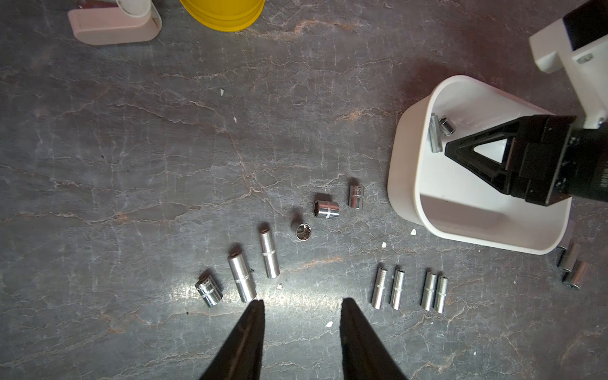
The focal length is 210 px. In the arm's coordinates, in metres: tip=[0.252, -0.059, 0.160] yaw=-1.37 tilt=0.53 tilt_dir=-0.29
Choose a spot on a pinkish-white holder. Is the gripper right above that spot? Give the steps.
Pinkish-white holder: at (111, 26)
Where the gripper would land: (267, 237)
Offset right in the picture ≈ -0.132 m
Offset up in the picture ≈ 0.179 m
Picture right, in the arm's axes = (cos(yaw), sin(yaw)) = (cos(-1.37), sin(-1.37)) = (0.199, -0.980)
Picture up, in the arm's axes = (-sin(yaw), cos(yaw)) = (0.980, 0.199)
Move = offset right · picture right + offset up · picture up = -0.132 · (0.199, -0.980) + 0.179 · (0.980, 0.199) = (0.149, 0.165) m
New position = tip + move = (0.252, -0.059) + (0.149, 0.165) = (0.401, 0.106) m
Length of the move = √(0.149² + 0.165²) = 0.222 m
Lined up (within 0.02 m)? 0.222 ≥ 0.02, so no
